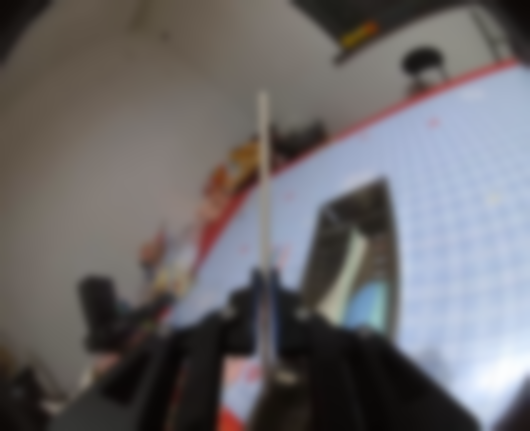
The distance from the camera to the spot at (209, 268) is 53.5 cm.
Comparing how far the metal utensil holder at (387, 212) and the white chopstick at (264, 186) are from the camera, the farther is the metal utensil holder.
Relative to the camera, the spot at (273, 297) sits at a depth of 9.3 cm.
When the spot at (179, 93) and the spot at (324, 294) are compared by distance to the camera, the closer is the spot at (324, 294).
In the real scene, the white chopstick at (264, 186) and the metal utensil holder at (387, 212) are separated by 12.1 cm, point to point.
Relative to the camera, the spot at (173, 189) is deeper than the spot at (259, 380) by 78.9 cm.
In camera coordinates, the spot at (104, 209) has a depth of 72.8 cm.
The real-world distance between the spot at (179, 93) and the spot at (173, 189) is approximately 69.4 cm.
